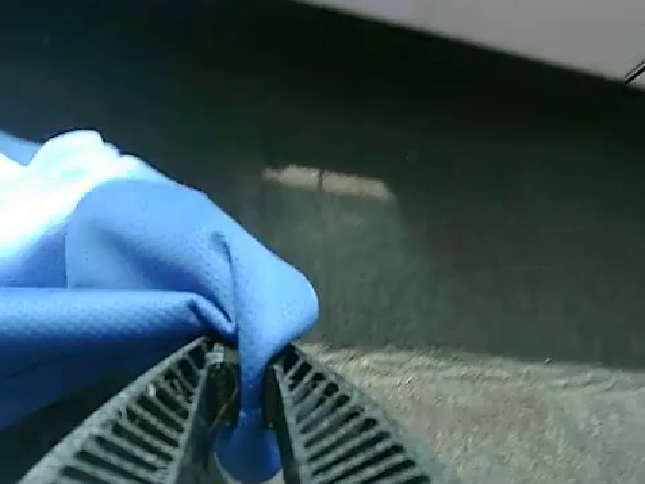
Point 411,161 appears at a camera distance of 44 cm.
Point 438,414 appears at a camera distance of 34 cm.
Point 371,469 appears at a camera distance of 9 cm.
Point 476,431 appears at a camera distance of 34 cm.
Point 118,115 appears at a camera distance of 37 cm.
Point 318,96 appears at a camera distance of 45 cm.
